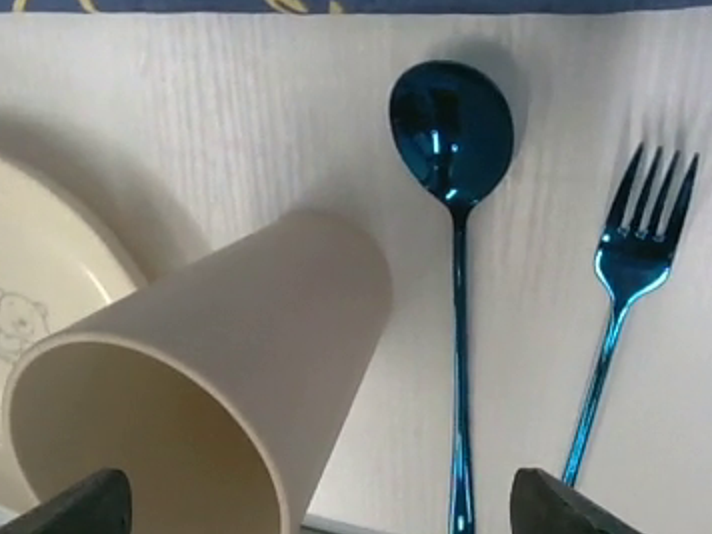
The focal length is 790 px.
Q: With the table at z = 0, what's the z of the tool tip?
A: 149 mm
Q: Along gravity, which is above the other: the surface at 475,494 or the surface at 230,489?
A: the surface at 230,489
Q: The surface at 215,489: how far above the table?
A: 94 mm
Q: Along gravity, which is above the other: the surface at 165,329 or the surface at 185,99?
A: the surface at 165,329
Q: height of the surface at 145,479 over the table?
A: 102 mm
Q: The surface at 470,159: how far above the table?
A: 17 mm
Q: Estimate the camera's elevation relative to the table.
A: 258 mm
